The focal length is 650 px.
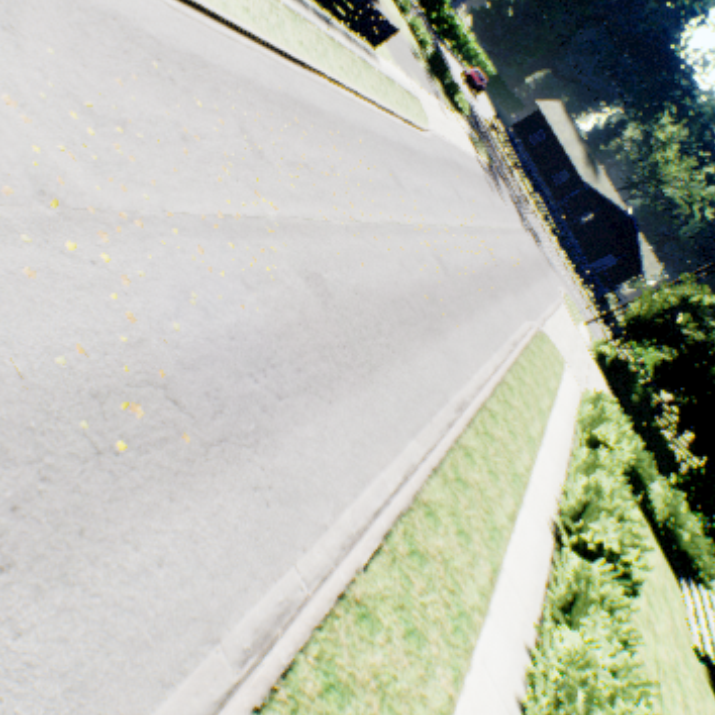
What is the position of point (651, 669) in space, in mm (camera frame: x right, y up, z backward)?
(6787, -6997, -16803)

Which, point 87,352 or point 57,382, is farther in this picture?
point 87,352

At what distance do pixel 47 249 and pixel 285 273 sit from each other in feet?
13.6

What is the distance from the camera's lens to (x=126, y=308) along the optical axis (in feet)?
20.1

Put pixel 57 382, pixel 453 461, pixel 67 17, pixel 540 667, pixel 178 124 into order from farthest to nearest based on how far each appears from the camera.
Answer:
pixel 453 461
pixel 540 667
pixel 178 124
pixel 67 17
pixel 57 382

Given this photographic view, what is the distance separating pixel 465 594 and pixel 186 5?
1040 cm

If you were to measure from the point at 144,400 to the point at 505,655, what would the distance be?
6.76 m

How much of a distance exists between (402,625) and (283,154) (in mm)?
7598

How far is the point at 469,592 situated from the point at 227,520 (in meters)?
4.80

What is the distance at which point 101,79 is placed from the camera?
7.24 meters

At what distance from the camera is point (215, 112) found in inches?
376

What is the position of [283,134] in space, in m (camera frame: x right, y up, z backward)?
(-1.40, 4.26, -11.65)

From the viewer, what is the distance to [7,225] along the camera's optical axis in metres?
5.25

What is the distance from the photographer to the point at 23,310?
5092 millimetres

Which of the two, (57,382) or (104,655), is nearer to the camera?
(104,655)

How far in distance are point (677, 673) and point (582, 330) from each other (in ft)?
73.4

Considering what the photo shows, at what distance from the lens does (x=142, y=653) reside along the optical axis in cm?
497

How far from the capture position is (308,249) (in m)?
10.3

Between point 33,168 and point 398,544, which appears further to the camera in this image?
point 398,544

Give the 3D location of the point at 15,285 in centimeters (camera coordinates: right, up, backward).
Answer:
(-277, 60, -510)

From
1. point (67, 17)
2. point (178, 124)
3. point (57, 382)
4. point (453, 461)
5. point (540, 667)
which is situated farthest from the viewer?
point (453, 461)

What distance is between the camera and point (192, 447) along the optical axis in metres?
6.21

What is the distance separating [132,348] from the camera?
6.00 meters
